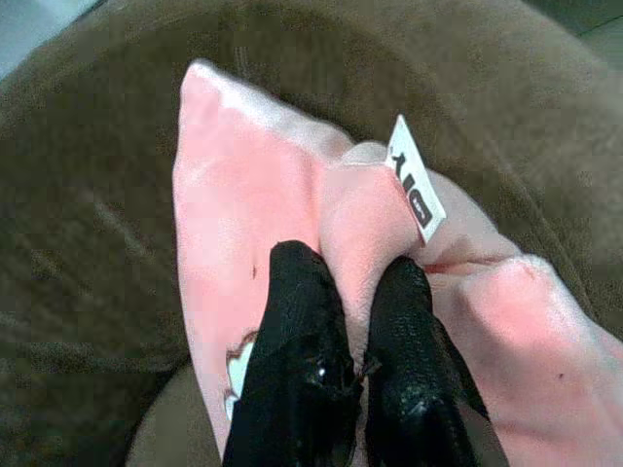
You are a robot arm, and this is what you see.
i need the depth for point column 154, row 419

22.4 in

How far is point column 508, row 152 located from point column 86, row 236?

16.2 in

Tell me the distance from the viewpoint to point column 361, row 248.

3.0 in

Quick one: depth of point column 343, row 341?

2.5 in

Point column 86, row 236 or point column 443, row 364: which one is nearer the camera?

point column 443, row 364

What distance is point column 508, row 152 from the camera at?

8.1 in

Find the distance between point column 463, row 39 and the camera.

8.3 in

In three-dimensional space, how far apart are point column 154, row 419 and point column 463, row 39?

23.7 in

